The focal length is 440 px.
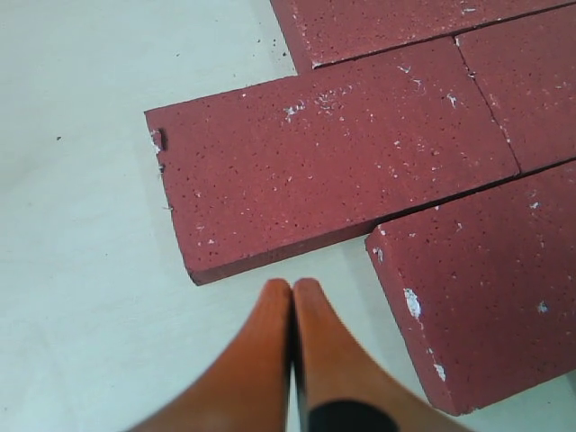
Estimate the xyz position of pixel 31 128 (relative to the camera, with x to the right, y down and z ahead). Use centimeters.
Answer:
(-19.9, -5.3, 34.9)

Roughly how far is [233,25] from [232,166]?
0.528ft

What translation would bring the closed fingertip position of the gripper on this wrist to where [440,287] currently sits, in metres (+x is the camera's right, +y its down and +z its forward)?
(0.094, 0.025, 0.156)

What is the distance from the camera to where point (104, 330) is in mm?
303

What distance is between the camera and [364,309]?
1.041 ft

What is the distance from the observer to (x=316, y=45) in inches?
12.99

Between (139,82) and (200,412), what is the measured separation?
34.7 cm

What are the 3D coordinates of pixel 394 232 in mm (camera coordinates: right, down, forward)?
(70, 24, 286)

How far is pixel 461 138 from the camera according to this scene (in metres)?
0.312

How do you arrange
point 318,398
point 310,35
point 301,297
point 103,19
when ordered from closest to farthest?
point 318,398, point 301,297, point 310,35, point 103,19

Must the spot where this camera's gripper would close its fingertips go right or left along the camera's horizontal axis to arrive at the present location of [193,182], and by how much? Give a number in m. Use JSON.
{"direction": "left", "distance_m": 0.063}

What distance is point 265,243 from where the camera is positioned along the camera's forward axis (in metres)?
0.279

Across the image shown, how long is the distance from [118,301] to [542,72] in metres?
0.349

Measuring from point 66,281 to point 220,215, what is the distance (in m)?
0.125

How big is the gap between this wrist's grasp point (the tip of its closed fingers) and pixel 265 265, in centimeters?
20.5

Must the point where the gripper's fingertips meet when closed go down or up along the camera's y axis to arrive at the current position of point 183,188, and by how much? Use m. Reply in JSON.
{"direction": "up", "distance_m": 0.037}

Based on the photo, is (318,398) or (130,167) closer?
(318,398)

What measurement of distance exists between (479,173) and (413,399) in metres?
0.266

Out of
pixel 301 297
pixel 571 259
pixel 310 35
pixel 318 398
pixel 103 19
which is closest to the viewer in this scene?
pixel 318 398

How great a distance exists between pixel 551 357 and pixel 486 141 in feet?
0.468

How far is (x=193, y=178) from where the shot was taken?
0.954 feet

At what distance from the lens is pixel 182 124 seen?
303 millimetres

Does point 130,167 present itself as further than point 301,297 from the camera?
Yes

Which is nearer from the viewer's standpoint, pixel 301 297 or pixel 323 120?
pixel 301 297

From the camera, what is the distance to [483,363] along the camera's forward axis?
262mm

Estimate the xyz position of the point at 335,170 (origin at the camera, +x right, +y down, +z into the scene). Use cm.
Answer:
(3.3, -1.7, 29.8)

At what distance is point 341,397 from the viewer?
6.6cm
